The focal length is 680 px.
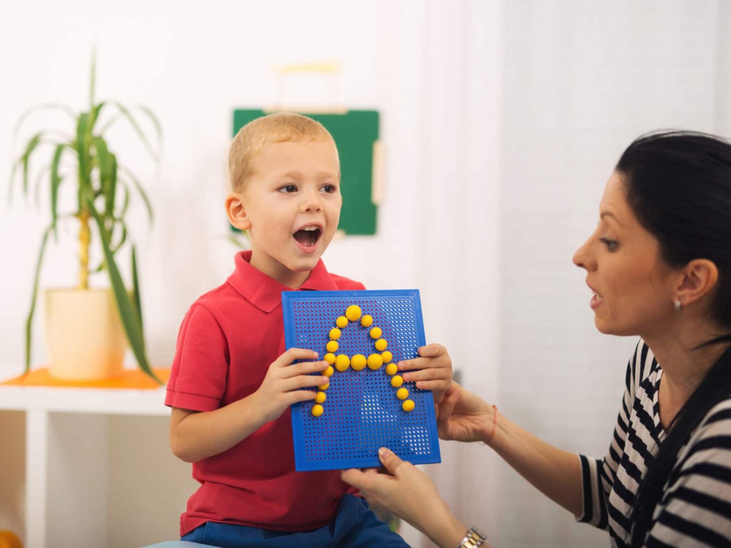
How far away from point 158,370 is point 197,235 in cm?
42

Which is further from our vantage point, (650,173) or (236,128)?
(236,128)

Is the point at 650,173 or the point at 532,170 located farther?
the point at 532,170

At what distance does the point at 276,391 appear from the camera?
89cm

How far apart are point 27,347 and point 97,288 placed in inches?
9.0

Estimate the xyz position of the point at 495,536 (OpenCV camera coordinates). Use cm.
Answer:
(36, 72, 188)

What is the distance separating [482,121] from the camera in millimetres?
1837

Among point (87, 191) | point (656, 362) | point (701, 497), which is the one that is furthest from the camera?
point (87, 191)

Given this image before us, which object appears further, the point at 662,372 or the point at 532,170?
the point at 532,170

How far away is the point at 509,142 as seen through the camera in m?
1.87

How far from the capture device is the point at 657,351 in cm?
101

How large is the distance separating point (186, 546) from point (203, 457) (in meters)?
0.13

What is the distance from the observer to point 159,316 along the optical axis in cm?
208

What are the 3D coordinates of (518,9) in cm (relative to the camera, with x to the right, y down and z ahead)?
(42, -72, 186)

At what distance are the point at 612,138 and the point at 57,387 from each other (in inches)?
63.4

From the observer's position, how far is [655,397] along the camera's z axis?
3.59 feet

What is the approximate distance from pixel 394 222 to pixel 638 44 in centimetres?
83

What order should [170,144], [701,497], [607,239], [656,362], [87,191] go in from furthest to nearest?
[170,144] → [87,191] → [656,362] → [607,239] → [701,497]

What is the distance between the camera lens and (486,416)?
1257 millimetres

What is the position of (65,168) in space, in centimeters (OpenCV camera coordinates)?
(-93, -33, 208)

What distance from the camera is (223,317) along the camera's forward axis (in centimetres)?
103

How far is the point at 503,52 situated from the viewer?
6.04ft

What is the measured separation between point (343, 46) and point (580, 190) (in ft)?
2.67
